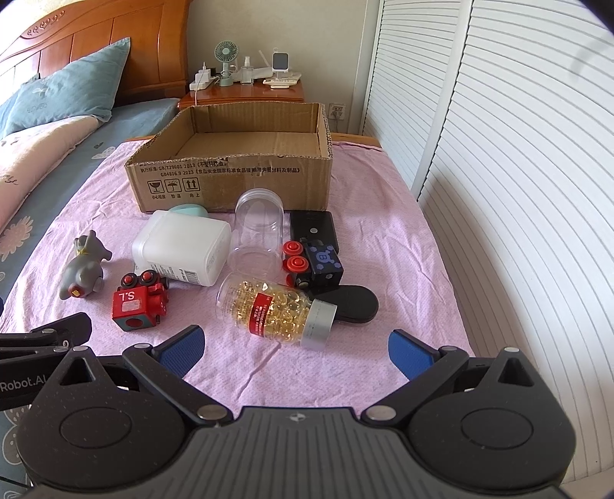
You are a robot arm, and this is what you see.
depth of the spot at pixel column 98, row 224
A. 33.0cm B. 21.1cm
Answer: A.
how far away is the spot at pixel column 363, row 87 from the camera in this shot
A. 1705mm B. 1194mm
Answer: B.
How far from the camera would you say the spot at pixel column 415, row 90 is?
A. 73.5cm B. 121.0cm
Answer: A.
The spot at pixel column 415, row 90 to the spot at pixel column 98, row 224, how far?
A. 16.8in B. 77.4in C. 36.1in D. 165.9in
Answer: C.
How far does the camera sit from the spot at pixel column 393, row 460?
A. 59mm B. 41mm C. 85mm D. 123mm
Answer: B.
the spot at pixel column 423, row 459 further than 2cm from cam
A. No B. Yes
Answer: B.
